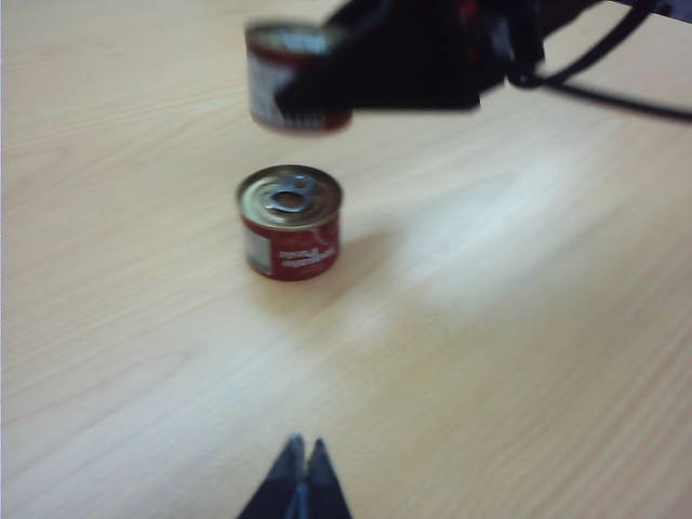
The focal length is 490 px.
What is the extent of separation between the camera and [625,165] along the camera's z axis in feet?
1.160

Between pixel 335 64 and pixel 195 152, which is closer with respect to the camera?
pixel 335 64

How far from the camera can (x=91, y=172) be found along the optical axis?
12.76 inches

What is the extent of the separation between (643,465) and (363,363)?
0.118 meters

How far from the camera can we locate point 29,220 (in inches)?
11.33

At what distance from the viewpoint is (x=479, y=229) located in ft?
0.969

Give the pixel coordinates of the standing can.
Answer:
(290, 226)

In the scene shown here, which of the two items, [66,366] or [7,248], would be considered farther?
[7,248]

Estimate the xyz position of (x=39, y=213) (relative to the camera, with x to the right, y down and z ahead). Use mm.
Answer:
(-187, -28, 292)

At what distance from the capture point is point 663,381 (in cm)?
22.2

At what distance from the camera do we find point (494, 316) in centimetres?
24.6

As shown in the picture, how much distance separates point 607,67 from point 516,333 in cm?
37.5

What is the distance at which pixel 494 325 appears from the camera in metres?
0.241

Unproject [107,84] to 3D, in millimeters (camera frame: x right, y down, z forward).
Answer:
(-209, -149, 417)

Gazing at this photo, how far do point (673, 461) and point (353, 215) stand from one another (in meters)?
0.197

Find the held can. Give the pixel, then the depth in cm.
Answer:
[264, 84], 22.6 cm

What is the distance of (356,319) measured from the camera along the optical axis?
24.1cm

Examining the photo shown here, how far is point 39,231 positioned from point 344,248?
0.173 meters

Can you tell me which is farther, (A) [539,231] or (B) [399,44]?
(A) [539,231]
